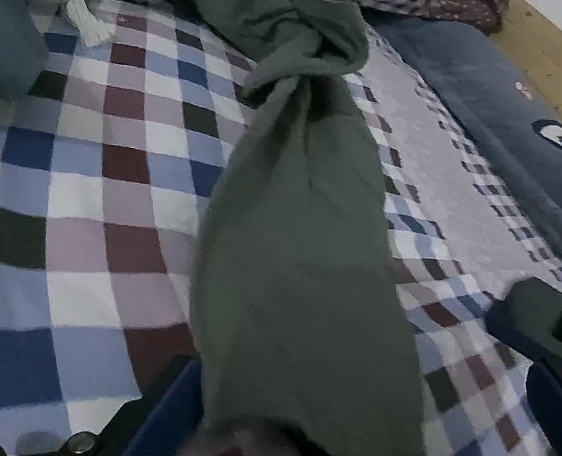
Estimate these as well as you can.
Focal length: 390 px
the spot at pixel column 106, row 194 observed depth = 6.4 in
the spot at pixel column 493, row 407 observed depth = 8.0 in
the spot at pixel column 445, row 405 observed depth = 7.2 in
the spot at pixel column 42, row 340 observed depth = 3.8 in
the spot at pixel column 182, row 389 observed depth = 3.8 in
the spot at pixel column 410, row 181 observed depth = 15.6 in
